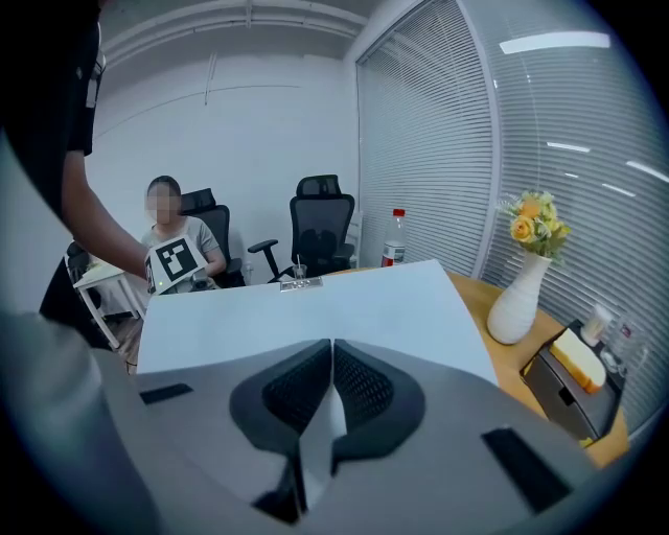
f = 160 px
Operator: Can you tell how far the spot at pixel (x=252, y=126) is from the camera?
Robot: 104.1 centimeters
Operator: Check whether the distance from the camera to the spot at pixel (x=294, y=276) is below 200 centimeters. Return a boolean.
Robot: true
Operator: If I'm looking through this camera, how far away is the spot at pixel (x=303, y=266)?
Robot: 104.4 centimeters
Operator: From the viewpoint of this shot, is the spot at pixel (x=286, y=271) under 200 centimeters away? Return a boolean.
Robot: true
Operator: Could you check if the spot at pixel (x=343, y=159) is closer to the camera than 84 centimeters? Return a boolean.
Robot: false
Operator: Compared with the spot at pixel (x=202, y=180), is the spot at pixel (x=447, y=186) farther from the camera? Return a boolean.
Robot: false
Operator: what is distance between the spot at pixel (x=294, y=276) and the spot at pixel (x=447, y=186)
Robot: 109.6 centimeters
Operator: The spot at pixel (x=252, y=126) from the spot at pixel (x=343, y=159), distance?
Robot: 90.3 centimeters
